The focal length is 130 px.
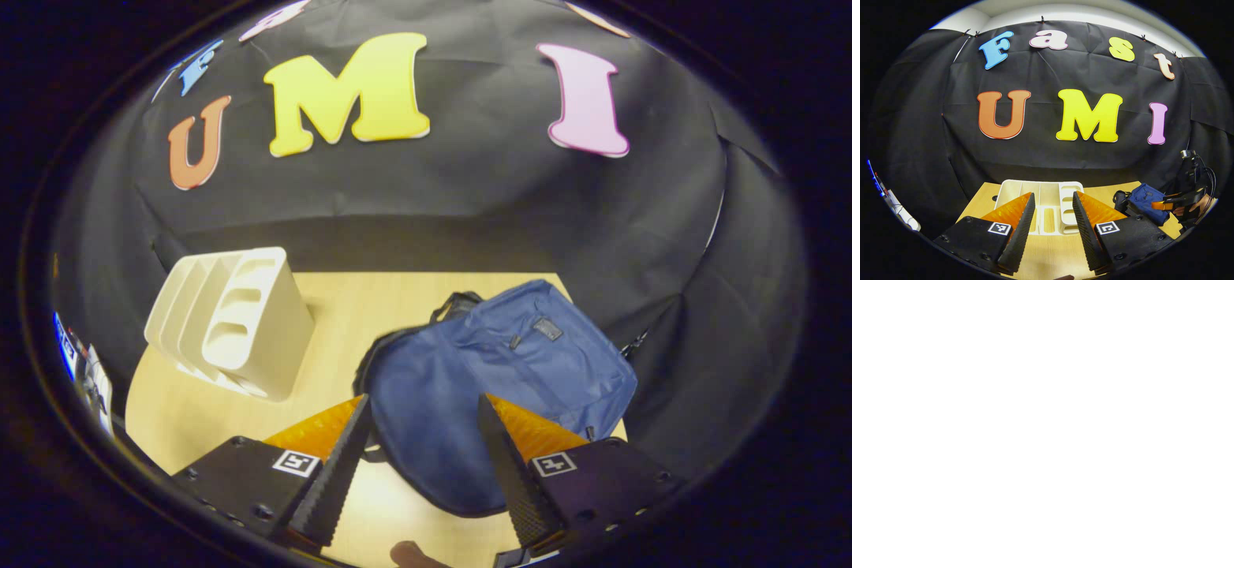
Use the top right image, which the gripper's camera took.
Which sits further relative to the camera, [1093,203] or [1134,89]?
[1134,89]

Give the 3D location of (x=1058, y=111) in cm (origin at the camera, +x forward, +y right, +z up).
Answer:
(59.4, 5.7, 16.1)

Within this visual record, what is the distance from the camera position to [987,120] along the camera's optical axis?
1.996 ft

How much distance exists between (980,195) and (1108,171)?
0.776 meters

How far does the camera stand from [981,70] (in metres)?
0.552

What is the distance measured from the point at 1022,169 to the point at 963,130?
0.450 meters

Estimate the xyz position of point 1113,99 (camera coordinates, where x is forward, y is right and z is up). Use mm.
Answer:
(556, 349, 248)

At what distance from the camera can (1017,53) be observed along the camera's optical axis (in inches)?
20.96

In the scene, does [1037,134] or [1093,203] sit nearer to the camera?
[1093,203]

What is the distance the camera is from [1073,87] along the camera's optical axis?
0.564 metres

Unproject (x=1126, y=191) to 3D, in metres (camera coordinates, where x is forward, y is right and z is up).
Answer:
(0.625, 0.517, -0.387)

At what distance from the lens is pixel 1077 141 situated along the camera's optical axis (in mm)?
623

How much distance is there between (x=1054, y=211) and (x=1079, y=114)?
1.814 feet

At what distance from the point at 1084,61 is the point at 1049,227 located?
0.941 m

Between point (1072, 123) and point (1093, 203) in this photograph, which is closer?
point (1093, 203)

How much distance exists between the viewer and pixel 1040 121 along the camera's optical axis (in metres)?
0.607

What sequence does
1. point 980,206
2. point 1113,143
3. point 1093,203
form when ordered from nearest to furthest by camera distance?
1. point 1093,203
2. point 980,206
3. point 1113,143

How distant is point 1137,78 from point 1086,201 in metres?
0.802

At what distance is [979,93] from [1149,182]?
137.3 centimetres

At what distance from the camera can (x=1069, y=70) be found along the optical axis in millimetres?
544

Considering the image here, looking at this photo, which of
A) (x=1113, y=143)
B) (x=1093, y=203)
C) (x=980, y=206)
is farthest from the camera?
(x=1113, y=143)

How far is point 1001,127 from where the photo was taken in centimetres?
61.6

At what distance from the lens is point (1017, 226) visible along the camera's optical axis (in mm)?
70
